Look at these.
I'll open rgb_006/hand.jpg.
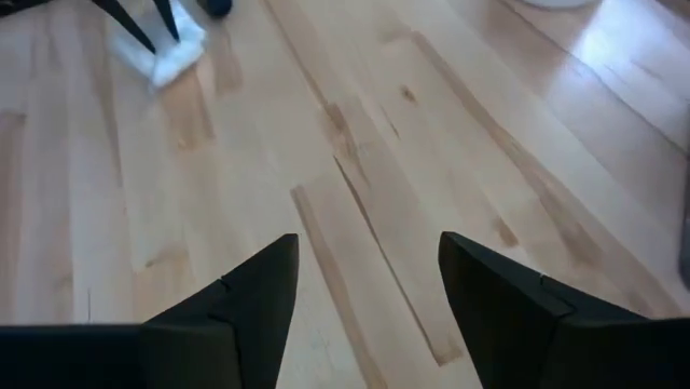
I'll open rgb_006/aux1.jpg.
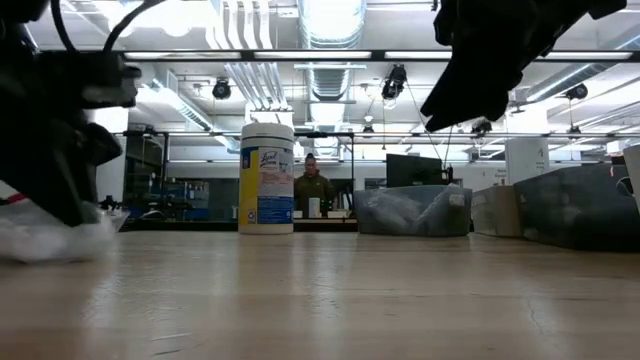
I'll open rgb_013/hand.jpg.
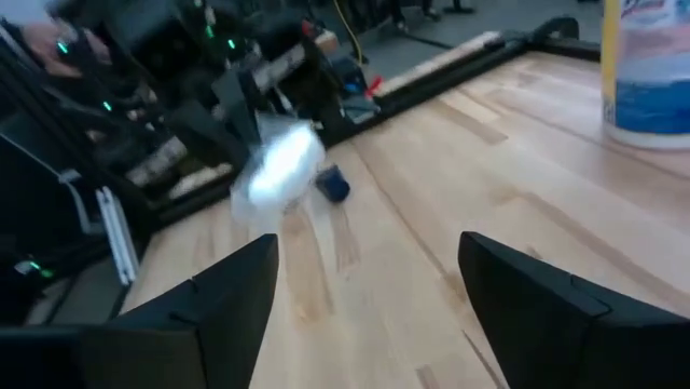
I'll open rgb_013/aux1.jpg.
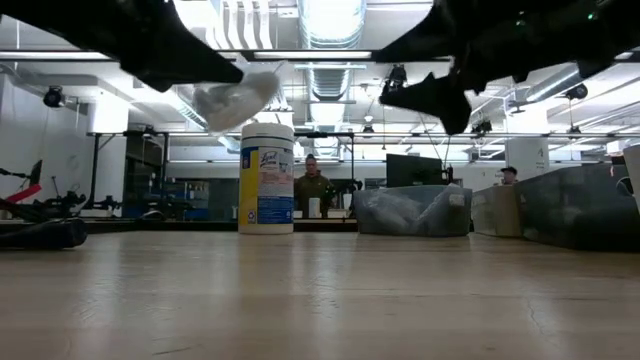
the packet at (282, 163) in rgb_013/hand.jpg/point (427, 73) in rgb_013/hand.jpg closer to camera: the packet at (282, 163) in rgb_013/hand.jpg
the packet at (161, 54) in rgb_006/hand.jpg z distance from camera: 355 mm
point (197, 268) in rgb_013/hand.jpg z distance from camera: 463 mm
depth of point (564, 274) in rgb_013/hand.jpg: 77 mm
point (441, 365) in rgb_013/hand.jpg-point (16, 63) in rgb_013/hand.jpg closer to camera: point (441, 365) in rgb_013/hand.jpg
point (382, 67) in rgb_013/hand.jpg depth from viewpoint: 3531 mm
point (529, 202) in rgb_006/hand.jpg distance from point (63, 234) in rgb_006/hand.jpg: 365 mm
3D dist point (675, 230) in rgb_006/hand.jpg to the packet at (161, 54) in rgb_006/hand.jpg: 453 mm
